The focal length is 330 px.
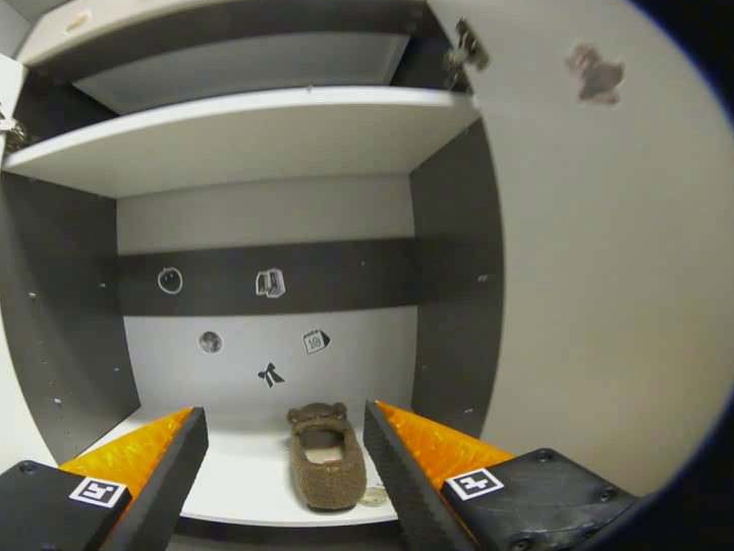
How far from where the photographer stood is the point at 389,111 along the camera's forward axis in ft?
0.846

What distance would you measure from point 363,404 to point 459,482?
48.7 centimetres

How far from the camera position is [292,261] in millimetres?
494

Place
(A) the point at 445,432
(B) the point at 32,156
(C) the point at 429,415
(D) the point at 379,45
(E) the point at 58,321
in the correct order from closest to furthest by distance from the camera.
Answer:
(A) the point at 445,432 → (B) the point at 32,156 → (E) the point at 58,321 → (D) the point at 379,45 → (C) the point at 429,415

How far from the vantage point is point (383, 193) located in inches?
20.06

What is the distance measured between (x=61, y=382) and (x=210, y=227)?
351mm

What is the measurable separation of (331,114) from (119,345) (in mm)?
510

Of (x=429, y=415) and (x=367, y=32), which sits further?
(x=429, y=415)

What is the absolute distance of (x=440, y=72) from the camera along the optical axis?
0.918 feet

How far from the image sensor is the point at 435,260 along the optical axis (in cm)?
43.3

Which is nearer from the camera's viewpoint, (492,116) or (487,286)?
(492,116)

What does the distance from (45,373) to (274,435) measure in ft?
1.144

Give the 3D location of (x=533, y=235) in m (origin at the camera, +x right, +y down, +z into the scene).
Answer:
(0.119, -0.029, 0.208)

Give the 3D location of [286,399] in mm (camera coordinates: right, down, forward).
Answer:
(-124, 239, 503)

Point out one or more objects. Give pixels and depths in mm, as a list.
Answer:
- shelf [235, 493]: 285 mm
- shoe [326, 462]: 275 mm

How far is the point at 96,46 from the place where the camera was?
171 mm

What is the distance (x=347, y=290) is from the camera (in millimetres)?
511

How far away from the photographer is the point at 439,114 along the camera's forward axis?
267 millimetres
